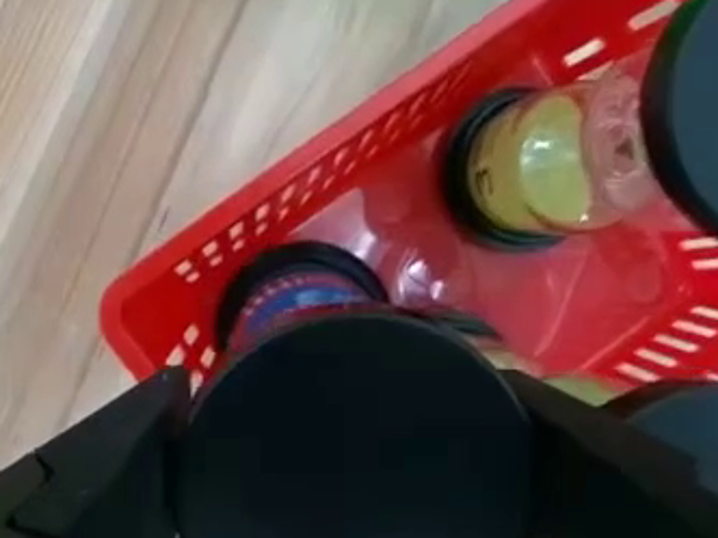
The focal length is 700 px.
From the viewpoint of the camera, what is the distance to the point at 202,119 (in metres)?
0.191

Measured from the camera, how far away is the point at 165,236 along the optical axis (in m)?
0.189

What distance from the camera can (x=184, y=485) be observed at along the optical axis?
0.276ft

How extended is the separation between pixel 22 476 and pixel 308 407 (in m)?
0.033

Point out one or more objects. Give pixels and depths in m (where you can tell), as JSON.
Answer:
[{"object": "round black cap", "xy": [360, 515], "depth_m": 0.086}, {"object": "red basket", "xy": [234, 253]}]

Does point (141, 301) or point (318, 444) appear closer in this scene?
point (318, 444)

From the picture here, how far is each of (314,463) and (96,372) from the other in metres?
0.120

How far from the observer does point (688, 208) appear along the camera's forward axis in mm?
113

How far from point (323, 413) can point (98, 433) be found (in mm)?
26

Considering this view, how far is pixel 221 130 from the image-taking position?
0.629 feet

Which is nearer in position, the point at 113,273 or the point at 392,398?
the point at 392,398

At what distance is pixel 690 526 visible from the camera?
6.5cm

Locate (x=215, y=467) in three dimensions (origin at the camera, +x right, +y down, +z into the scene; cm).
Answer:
(-1.8, 2.4, 8.4)

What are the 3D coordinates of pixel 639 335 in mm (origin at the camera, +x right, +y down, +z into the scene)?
(82, 20, 221)

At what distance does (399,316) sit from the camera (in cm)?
8.4

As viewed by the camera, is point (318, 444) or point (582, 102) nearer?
point (318, 444)

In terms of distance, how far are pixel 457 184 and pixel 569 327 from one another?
0.186ft

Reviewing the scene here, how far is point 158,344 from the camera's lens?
14.4cm
